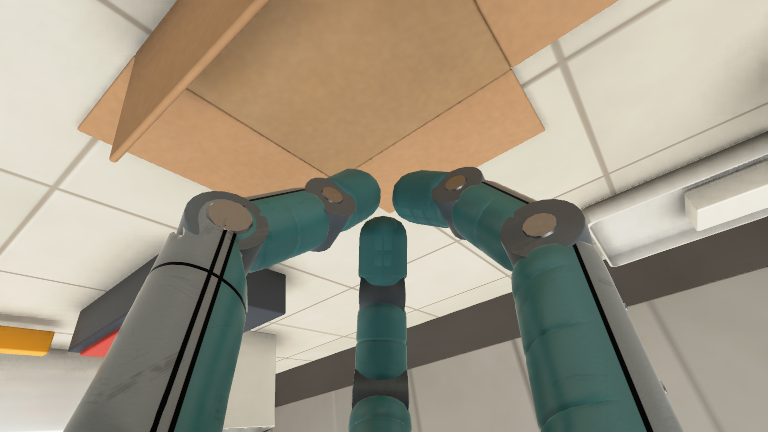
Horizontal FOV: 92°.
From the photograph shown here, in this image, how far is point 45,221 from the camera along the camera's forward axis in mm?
275

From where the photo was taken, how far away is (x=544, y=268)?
71 millimetres

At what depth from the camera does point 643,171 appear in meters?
0.329

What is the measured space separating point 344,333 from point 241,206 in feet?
1.884

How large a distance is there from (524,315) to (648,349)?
0.557 m

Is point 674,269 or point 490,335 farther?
point 490,335

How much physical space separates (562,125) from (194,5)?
0.235m

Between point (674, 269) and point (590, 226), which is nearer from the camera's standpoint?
point (590, 226)

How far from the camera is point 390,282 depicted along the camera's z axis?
0.132m

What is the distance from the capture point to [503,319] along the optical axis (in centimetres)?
128.6

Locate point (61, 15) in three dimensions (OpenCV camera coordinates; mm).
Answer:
(-141, -87, 161)

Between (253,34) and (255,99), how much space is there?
3.9 centimetres

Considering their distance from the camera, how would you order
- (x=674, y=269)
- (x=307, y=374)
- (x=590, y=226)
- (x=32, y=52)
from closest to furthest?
(x=32, y=52) < (x=590, y=226) < (x=674, y=269) < (x=307, y=374)

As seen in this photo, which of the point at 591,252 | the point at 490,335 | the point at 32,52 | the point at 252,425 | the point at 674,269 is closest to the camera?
the point at 591,252

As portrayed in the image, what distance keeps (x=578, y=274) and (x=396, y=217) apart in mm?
272

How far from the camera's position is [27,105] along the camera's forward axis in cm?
19.5

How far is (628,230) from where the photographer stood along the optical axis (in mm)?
425

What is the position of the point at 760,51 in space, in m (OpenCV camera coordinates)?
(0.237, -0.103, 0.232)

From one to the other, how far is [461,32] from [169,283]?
0.599 ft

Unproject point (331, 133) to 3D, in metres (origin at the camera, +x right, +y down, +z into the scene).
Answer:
(-0.034, -0.053, 0.236)

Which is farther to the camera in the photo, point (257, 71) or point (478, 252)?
point (478, 252)

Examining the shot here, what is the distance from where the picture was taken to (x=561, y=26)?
0.641 feet

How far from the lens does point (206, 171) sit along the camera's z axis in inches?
9.83
